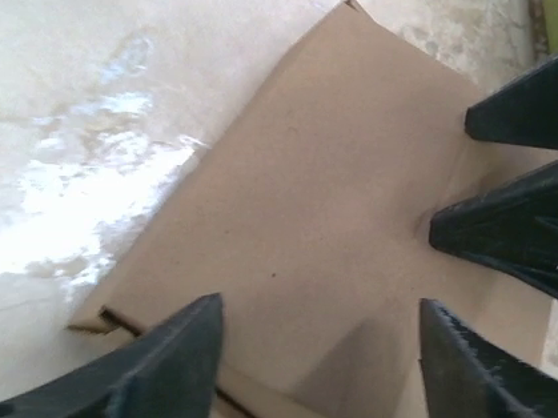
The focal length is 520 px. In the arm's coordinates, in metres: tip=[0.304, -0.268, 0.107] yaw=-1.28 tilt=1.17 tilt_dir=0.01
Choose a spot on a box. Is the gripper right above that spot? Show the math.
Box: pixel (300, 218)
Where the gripper would land: (288, 312)
Offset right in the picture ~ 0.008 m
Offset up in the picture ~ 0.032 m
Picture right, in the arm's axes = (cos(yaw), sin(yaw)) = (cos(-1.28), sin(-1.28)) = (0.287, -0.958)
Picture up, in the arm's axes = (-sin(yaw), cos(yaw)) = (0.958, 0.287)
Move = offset right * picture right + offset up * picture up = 0.008 * (0.287, -0.958) + 0.032 * (0.958, 0.287) = (0.033, 0.002) m
New position = tip + move = (0.304, -0.268) + (0.033, 0.002) = (0.337, -0.266) m
Distance to move = sqrt(0.033**2 + 0.002**2) = 0.033 m
Lined up (within 0.02 m)? 0.033 >= 0.02, so no
